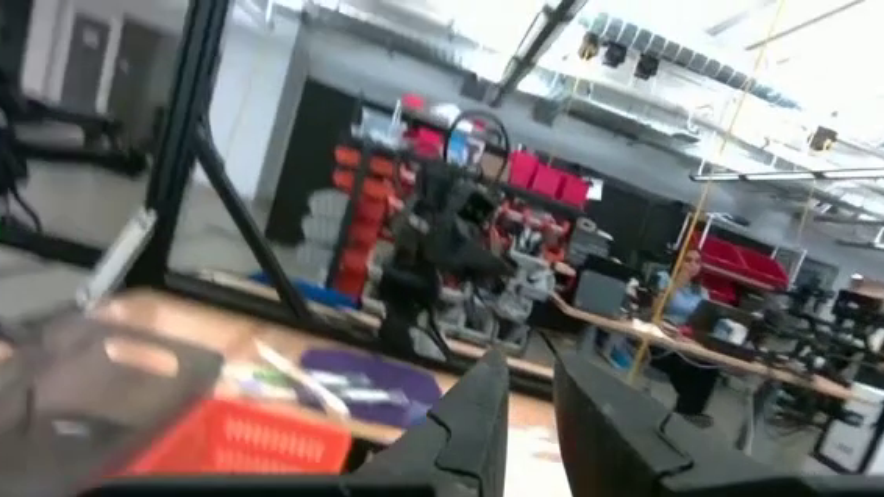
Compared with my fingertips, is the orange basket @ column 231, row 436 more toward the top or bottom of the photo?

bottom

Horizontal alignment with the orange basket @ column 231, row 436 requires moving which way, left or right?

left

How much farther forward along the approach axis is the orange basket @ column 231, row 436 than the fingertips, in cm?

23.1

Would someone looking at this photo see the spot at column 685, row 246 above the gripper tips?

yes

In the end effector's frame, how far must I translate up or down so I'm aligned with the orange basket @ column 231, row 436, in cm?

down 19.7

